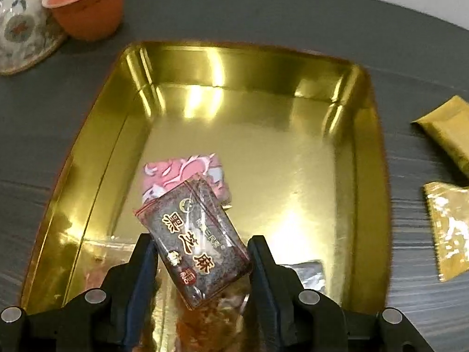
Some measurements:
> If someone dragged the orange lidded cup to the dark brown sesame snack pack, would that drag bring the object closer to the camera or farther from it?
closer
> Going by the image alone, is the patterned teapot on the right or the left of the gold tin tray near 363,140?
left
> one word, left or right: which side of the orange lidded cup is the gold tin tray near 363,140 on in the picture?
right
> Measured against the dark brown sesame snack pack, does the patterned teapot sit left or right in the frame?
left
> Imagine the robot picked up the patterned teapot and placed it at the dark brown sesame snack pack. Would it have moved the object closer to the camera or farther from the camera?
closer
